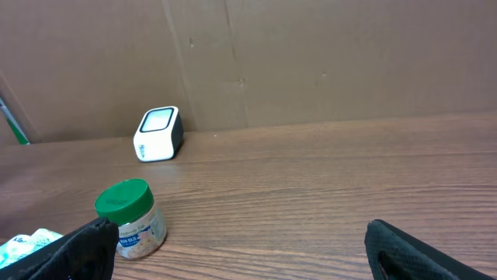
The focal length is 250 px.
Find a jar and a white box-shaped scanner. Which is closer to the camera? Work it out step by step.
Jar: at (125, 203), depth ≈ 29.9 cm
White box-shaped scanner: at (158, 139), depth ≈ 54.9 cm
Depths: 29.9 < 54.9
Closer to the camera: jar
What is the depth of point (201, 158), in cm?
54.9
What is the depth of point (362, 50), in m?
0.522
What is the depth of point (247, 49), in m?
0.572
